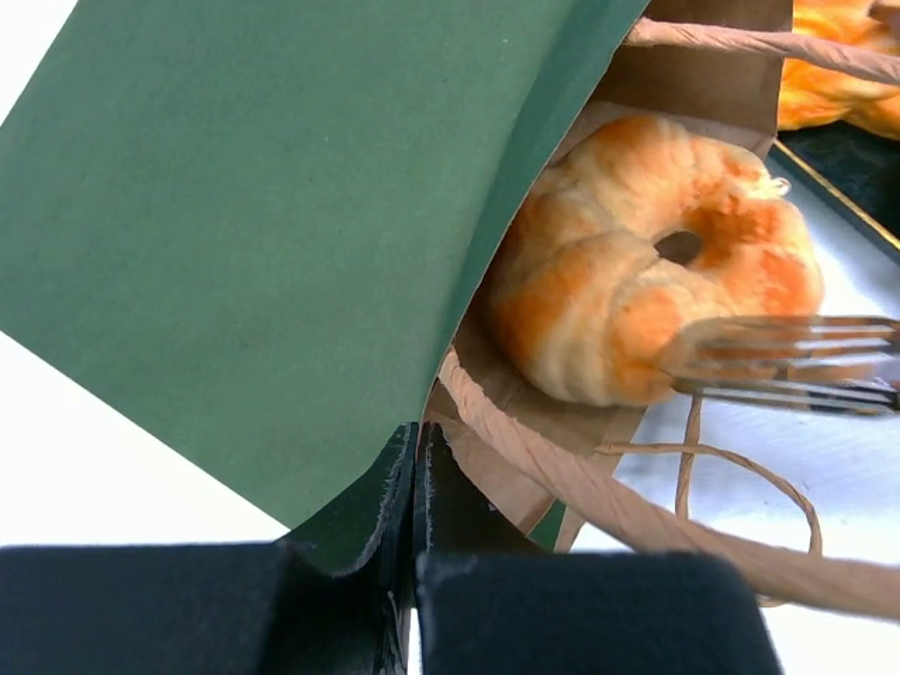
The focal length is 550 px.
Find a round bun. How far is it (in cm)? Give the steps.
Position in the image: (582, 303)
Edge pixels: (496, 342), (776, 180)
Size in the image = sqrt((776 - 496)^2 + (342 - 180)^2) = 323 px
Physical size: about 11.0 cm
Distance from the camera = focal length * physical size / size in the image = 550 * 11.0 / 323 = 18.7 cm
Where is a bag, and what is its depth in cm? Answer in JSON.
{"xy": [523, 443], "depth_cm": 11.9}
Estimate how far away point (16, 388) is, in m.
0.327
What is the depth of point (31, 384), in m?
0.325
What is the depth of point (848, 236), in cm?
25.1
